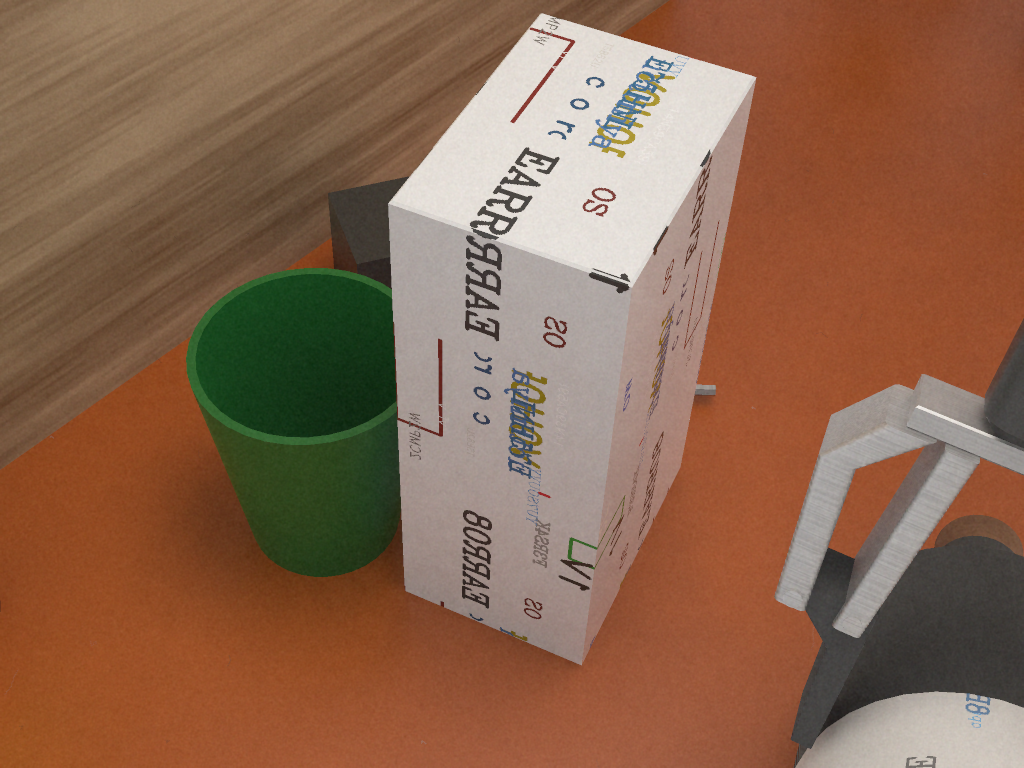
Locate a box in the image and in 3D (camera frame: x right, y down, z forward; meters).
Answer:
(556,322), at (0.012, -0.016, 0.375)

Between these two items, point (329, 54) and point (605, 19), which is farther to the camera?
point (605, 19)

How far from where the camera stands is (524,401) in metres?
0.404

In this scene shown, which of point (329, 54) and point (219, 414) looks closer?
point (219, 414)

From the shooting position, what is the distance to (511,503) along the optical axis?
0.442 meters

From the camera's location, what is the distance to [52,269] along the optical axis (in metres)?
0.506

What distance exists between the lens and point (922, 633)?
1.249ft

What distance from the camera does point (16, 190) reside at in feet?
1.554

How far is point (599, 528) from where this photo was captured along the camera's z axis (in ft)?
1.413

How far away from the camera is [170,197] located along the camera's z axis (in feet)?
1.752

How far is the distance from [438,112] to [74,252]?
19.6 cm

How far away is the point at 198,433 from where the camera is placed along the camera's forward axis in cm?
55.4

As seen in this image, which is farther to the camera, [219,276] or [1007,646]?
[219,276]

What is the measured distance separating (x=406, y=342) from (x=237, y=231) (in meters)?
0.191

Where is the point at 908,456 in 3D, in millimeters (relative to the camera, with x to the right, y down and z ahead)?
(154, 28, 557)

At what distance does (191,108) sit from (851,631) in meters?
0.309

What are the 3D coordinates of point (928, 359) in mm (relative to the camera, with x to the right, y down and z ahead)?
(172, -10, 592)

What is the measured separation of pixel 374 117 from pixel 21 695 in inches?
10.77
